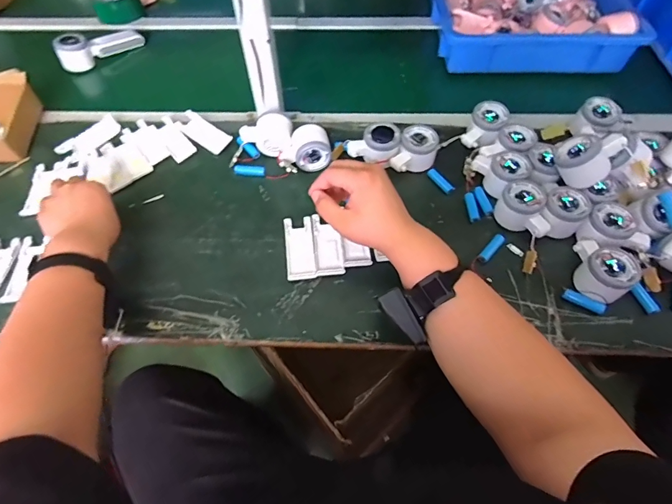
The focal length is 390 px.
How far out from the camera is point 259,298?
0.523m

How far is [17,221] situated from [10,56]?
462 millimetres

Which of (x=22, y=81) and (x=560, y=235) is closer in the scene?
(x=560, y=235)

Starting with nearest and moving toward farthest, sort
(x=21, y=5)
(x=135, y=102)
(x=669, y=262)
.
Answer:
1. (x=669, y=262)
2. (x=135, y=102)
3. (x=21, y=5)

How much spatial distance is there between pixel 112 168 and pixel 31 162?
14.5cm

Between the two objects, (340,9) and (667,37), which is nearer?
(667,37)

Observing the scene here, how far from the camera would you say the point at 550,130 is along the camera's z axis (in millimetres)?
615

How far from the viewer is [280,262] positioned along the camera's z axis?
55.2cm

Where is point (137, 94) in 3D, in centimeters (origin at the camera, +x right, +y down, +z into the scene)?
(-45.6, -36.3, 89.6)

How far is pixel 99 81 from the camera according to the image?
84.3 centimetres

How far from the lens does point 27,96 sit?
672 mm

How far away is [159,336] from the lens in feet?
1.637

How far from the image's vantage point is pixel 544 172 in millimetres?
569

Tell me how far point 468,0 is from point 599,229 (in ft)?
1.795

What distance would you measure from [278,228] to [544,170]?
0.400 metres

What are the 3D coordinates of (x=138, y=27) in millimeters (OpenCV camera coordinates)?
(-436, -496, 859)

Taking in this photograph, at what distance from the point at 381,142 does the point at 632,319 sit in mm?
424

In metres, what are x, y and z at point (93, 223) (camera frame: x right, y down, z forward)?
(-0.314, -0.037, 0.503)

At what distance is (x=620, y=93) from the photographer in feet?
2.574

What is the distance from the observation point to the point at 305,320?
0.506m

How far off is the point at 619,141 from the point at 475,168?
18.3 centimetres

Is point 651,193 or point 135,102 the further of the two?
point 135,102

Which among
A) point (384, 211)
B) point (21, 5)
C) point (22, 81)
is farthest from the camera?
point (21, 5)
